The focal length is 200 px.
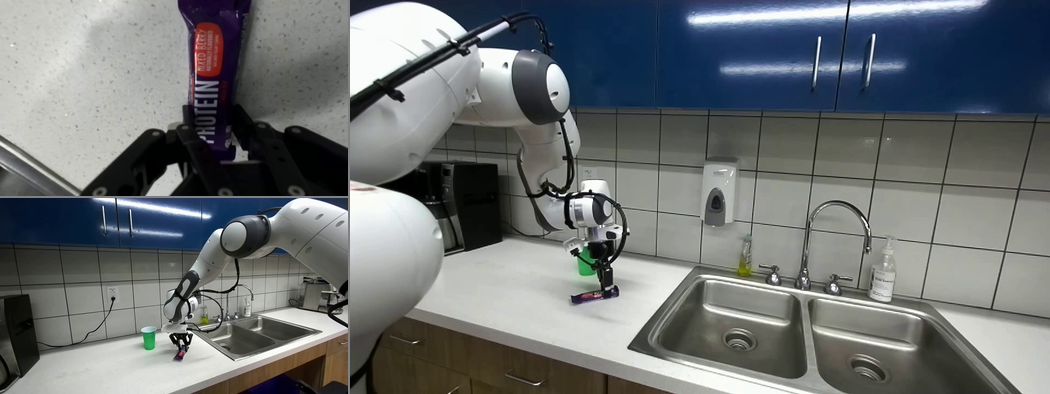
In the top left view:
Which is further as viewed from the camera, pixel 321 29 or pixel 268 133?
pixel 321 29

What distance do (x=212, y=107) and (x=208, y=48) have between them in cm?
4.4

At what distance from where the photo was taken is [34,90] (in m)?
0.184

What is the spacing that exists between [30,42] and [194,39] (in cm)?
13.6

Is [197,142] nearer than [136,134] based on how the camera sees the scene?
Yes

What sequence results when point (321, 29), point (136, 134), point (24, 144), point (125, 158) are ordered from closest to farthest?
1. point (125, 158)
2. point (321, 29)
3. point (136, 134)
4. point (24, 144)

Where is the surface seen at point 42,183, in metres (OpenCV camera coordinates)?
(-0.159, 0.104, 0.237)

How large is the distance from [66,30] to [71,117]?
0.267 feet

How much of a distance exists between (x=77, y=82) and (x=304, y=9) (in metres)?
0.185

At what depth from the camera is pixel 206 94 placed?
14.6 centimetres

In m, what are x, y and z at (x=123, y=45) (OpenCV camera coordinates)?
(-0.042, -0.040, 0.158)

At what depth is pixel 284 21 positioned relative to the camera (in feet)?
0.457

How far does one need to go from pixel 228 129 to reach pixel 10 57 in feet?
0.638

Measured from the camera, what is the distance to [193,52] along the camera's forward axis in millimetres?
136

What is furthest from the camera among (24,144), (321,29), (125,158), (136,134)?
(24,144)

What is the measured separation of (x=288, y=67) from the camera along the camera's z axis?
15.2 cm

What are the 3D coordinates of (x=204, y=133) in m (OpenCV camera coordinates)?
(0.022, 0.030, 0.158)

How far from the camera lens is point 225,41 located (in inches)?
5.19

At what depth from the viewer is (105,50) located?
16.1 cm

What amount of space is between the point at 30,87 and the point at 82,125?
5.7 centimetres

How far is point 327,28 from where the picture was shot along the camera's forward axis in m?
0.138

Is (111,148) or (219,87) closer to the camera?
(219,87)

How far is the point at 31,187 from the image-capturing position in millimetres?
245
